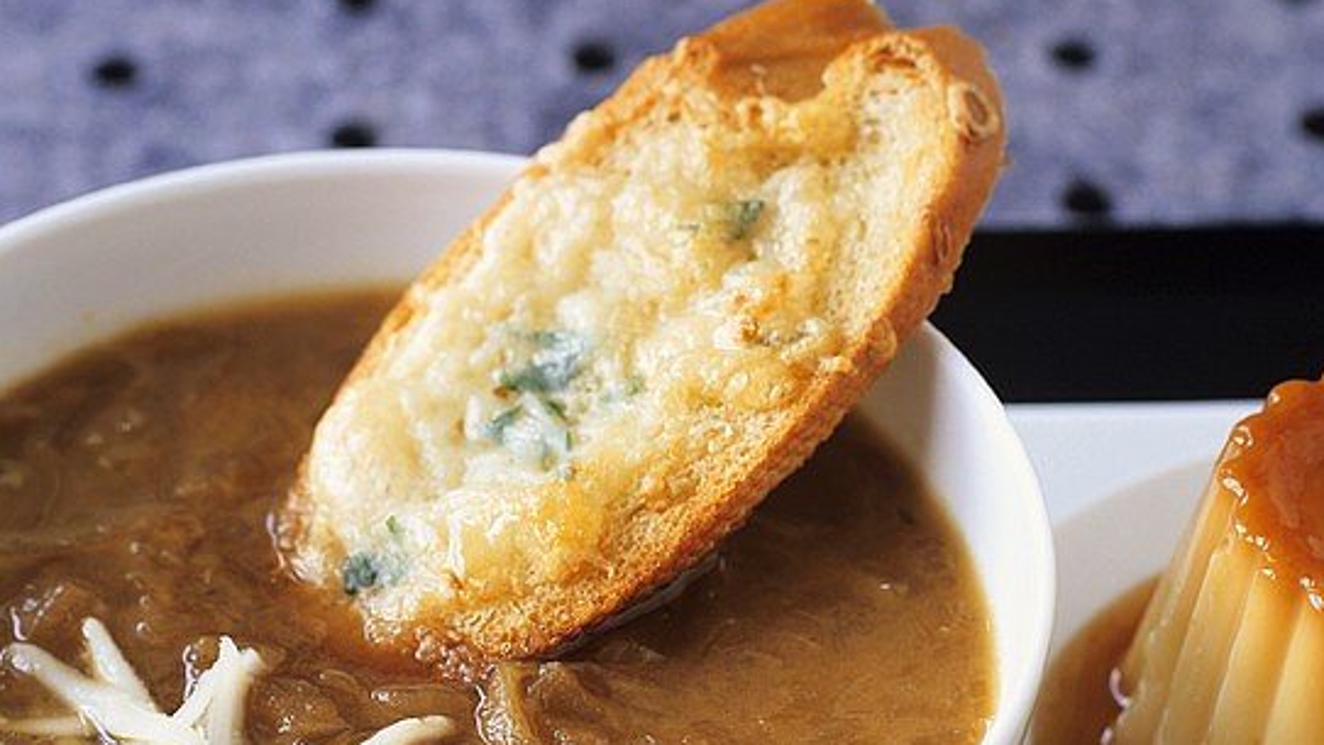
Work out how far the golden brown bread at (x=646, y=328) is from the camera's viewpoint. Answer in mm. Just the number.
517
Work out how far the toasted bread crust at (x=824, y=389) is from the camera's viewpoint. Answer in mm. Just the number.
503
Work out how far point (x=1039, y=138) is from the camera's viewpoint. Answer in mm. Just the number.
660
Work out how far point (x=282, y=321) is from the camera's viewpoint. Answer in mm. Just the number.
537
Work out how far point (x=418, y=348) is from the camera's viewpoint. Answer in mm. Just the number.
518
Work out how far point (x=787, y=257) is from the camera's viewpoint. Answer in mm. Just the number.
515
